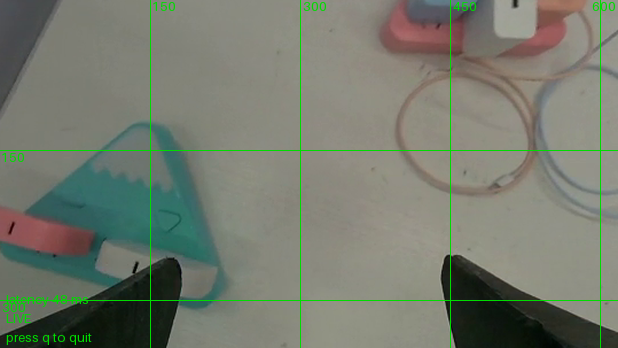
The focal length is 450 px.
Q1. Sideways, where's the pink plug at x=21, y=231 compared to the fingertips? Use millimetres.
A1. It comes to 163 millimeters left.

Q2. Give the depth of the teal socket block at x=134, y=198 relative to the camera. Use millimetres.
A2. Its depth is about 297 millimeters.

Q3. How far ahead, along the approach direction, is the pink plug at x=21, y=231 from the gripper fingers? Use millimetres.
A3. 64 millimeters in the pointing direction.

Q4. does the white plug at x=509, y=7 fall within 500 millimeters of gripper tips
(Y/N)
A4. Y.

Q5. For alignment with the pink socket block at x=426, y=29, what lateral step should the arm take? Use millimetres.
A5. Close to 81 millimeters right.

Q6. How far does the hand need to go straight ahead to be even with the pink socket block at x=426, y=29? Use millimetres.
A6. Looks like 246 millimeters.

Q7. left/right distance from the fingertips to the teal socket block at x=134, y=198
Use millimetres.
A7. 126 millimeters left or so.

